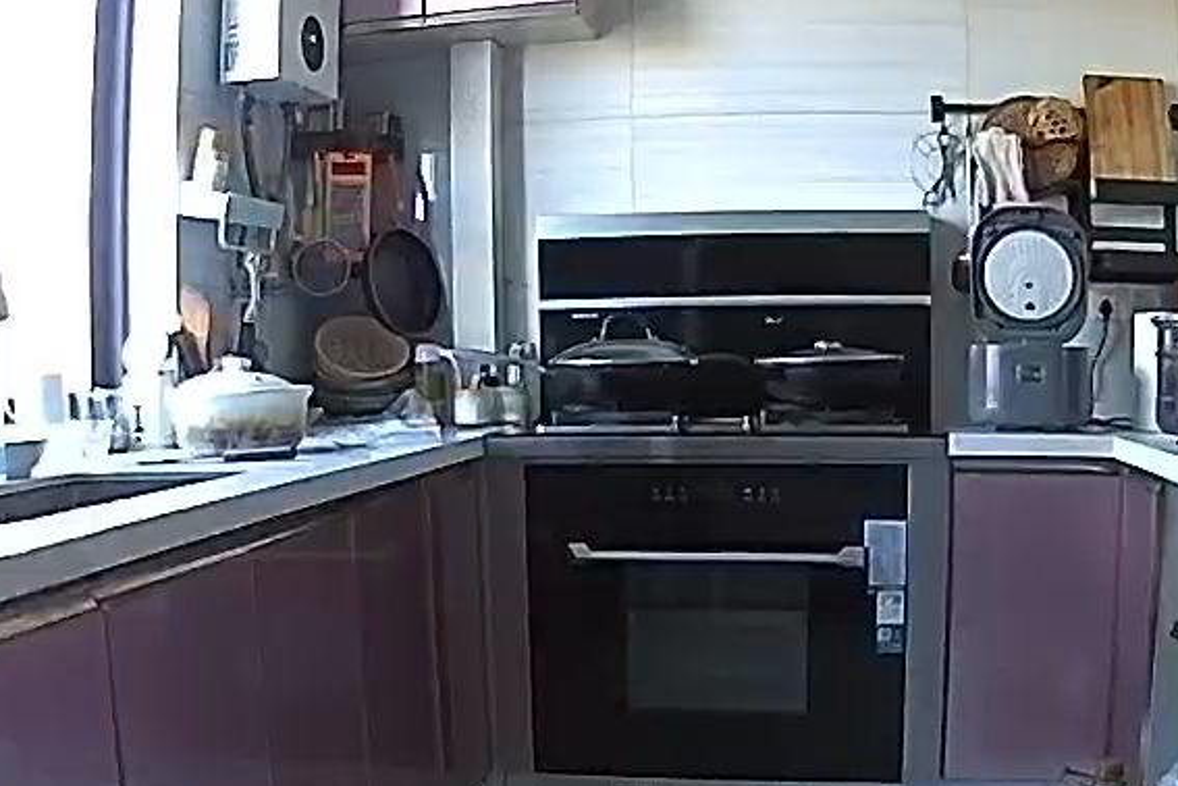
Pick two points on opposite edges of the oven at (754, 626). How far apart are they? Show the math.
True span ≈ 80.9 cm
Edge pixels: (529, 620), (942, 632)
Span in the image = √((942 − 529)² + (632 − 620)²) = 413 px
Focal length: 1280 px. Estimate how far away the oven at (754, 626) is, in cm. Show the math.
Distance = focal length × true span ÷ span in the image = 1280 × 80.9 ÷ 413 = 250.7 cm
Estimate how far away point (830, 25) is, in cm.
277.3
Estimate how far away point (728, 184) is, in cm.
286.2
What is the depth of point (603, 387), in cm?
263.1
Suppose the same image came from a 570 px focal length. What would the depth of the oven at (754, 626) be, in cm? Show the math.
Distance = focal length × true span ÷ span in the image = 570 × 80.9 ÷ 413 = 111.7 cm
